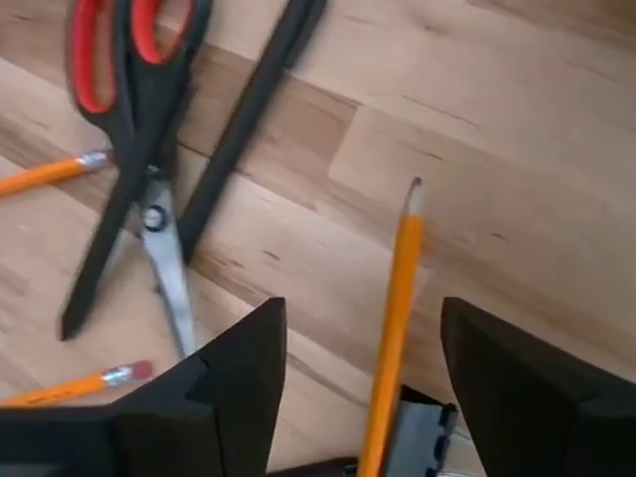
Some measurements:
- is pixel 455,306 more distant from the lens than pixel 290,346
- No.
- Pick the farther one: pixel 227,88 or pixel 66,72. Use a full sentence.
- Of the two, pixel 227,88 and pixel 66,72, the farther is pixel 66,72.
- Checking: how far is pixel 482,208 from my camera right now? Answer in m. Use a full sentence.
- The distance from the camera to pixel 482,208 is 0.144 meters.
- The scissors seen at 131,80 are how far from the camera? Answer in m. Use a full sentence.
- The distance from the camera to the scissors seen at 131,80 comes out to 0.176 meters.
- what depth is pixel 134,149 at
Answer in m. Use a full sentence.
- The estimated depth of pixel 134,149 from the camera is 0.171 meters.
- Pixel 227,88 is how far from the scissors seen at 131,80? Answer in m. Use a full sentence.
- The segment joining the scissors seen at 131,80 and pixel 227,88 has a length of 0.038 meters.
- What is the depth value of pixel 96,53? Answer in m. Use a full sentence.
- Relative to the camera, pixel 96,53 sits at a depth of 0.196 meters.
